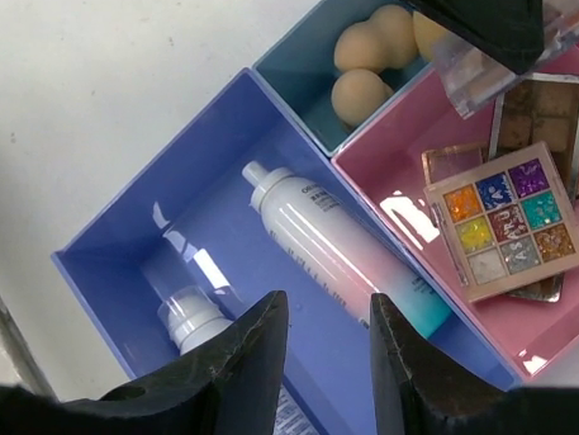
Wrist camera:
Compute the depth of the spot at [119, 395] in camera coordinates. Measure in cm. Roughly 7.8cm.
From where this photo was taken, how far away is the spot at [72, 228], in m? Roughly 0.410m.
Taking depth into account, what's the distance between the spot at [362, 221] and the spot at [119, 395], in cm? Roughly 26.0cm.
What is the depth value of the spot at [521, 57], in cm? Roughly 16.9cm.
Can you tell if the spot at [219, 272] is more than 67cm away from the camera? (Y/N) N.
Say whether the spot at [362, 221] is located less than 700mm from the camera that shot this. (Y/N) Y.
